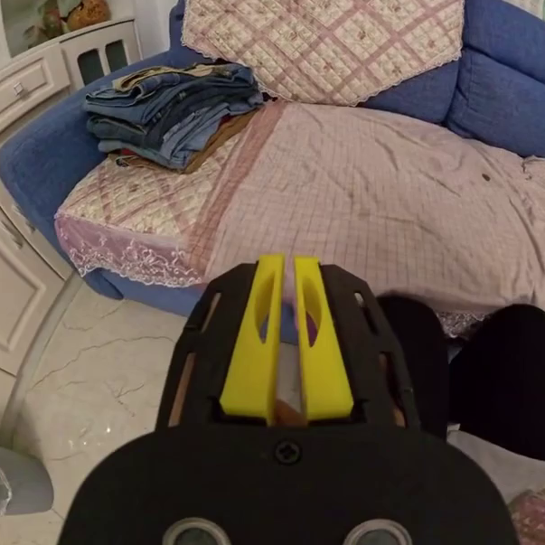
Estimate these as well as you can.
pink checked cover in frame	Yes
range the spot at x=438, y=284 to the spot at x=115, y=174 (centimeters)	93
